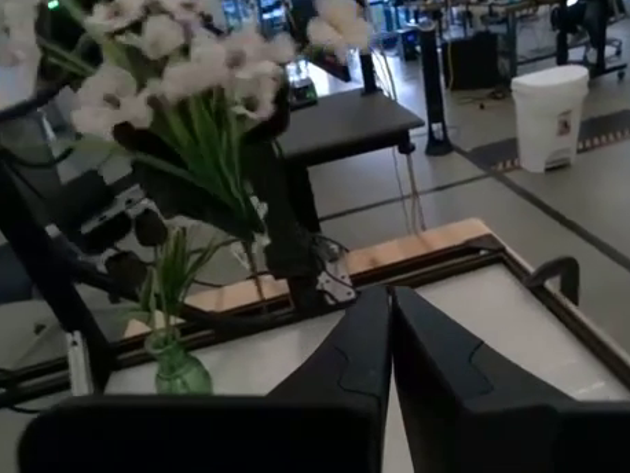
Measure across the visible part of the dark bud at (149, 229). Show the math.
True span: about 4.2 cm
Opposite edges: (136, 216), (162, 243)
Apparent span = sqrt((162 - 136)^2 + (243 - 216)^2) = 37 px
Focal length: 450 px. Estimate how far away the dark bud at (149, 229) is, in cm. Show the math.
Distance = focal length * true span / apparent span = 450 * 4.2 / 37 = 51.1 cm
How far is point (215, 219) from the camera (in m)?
0.311
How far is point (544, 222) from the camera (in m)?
2.542
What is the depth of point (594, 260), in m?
2.157
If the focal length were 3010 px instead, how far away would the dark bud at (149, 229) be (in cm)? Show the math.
Distance = focal length * true span / apparent span = 3010 * 4.2 / 37 = 341.7 cm
